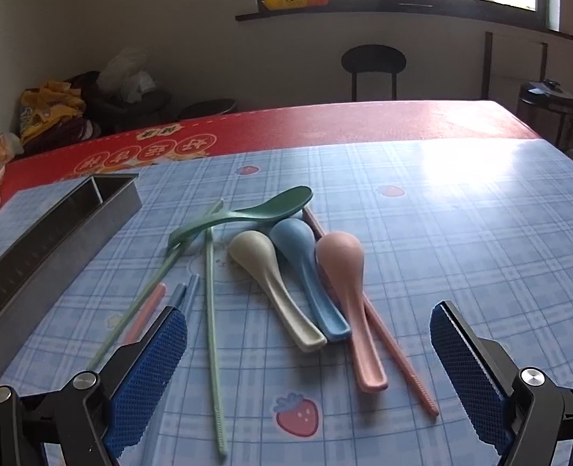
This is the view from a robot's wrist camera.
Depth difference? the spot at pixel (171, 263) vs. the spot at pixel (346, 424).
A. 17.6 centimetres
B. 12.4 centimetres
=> B. 12.4 centimetres
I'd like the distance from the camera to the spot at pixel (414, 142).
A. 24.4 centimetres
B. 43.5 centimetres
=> B. 43.5 centimetres
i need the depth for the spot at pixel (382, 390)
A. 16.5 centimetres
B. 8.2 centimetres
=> A. 16.5 centimetres
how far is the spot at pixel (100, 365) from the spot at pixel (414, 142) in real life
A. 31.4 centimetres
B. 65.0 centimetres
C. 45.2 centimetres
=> C. 45.2 centimetres
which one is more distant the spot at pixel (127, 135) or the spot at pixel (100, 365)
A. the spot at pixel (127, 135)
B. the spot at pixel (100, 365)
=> A. the spot at pixel (127, 135)
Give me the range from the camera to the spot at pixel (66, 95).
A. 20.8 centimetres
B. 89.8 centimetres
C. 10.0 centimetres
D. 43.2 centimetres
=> B. 89.8 centimetres
